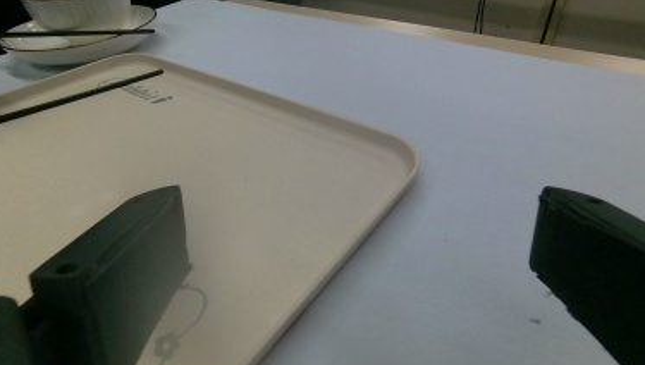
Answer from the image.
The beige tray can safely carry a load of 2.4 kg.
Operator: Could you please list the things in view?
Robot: Tray, chopsticks, white dish, white cup or bowl, spoon, table, gripper fingers
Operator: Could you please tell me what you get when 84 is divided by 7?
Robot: 12
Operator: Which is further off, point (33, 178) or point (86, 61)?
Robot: point (86, 61)
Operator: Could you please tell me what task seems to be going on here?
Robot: Possibly setting or clearing tableware
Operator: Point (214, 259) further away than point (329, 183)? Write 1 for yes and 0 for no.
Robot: 0
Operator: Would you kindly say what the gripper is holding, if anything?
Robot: Nothing, it appears empty
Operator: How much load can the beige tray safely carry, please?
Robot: 2.4 kg
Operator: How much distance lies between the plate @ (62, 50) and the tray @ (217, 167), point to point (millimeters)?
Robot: 278
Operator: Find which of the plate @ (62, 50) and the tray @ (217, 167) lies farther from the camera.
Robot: plate
